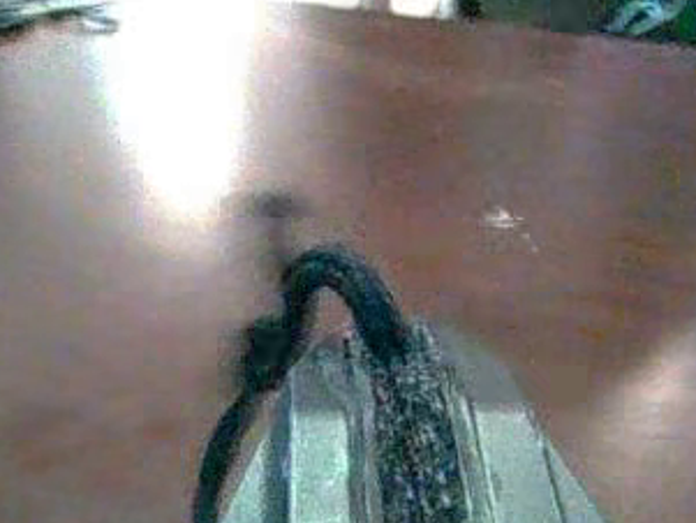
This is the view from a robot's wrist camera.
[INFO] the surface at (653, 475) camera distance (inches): 10
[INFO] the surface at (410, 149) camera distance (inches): 17
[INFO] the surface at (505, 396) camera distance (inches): 4
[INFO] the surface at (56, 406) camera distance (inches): 10
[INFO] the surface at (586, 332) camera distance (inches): 12
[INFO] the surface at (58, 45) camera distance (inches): 23
